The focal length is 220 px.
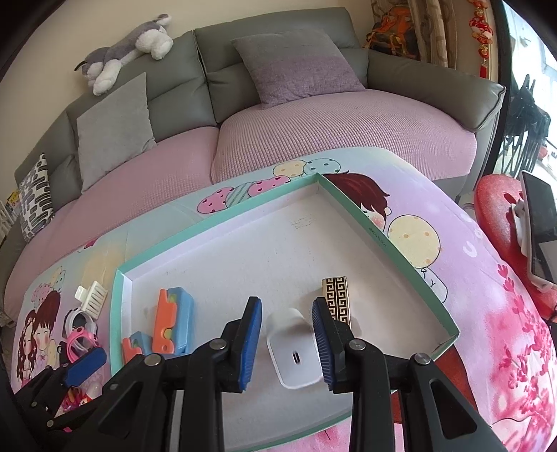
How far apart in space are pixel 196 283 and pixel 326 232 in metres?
0.15

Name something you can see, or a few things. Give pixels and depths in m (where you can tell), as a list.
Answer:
- sofa (315, 136): 0.436 m
- phone (540, 232)
- white charger (294, 346): 0.105 m
- black-and-gold patterned bar (337, 302): 0.159 m

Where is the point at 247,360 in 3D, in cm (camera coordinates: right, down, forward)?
(-1.2, 5.0, 7.1)

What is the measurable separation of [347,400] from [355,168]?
288 mm

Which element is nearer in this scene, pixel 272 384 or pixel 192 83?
pixel 272 384

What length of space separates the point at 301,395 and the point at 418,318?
0.11 meters

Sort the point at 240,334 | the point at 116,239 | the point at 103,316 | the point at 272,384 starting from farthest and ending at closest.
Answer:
1. the point at 116,239
2. the point at 103,316
3. the point at 272,384
4. the point at 240,334

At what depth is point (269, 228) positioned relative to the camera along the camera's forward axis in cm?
25.2

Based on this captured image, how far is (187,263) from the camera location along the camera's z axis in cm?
24.3

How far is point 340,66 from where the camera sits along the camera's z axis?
653 mm

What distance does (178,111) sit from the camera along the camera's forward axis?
746 mm

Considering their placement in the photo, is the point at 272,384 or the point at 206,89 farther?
the point at 206,89

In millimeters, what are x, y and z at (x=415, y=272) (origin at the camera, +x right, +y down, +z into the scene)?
(109, 35, 148)

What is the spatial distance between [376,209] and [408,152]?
32.1cm

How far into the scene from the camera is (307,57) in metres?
0.63

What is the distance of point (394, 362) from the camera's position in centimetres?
6.4

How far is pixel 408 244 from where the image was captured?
19.1 cm

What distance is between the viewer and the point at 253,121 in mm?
586
